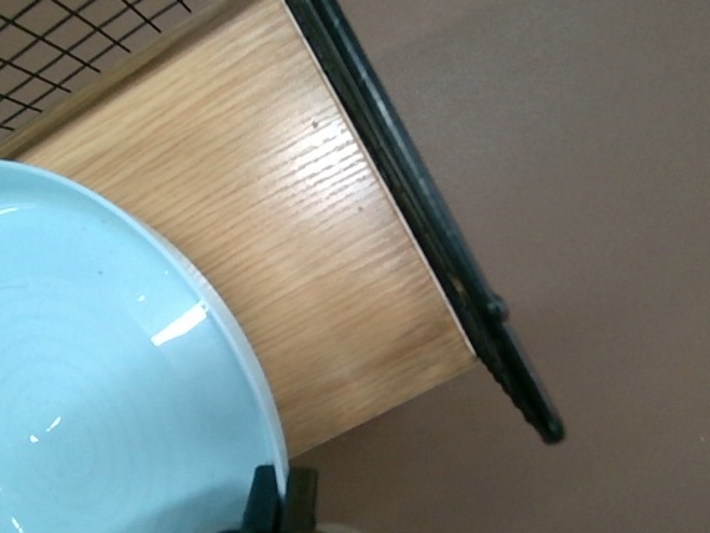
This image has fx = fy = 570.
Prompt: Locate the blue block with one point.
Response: This photo doesn't show any blue block.

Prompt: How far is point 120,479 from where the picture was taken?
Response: 17.4 cm

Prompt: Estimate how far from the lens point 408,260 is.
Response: 19.7 cm

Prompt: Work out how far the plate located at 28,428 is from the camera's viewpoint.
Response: 17.7 cm

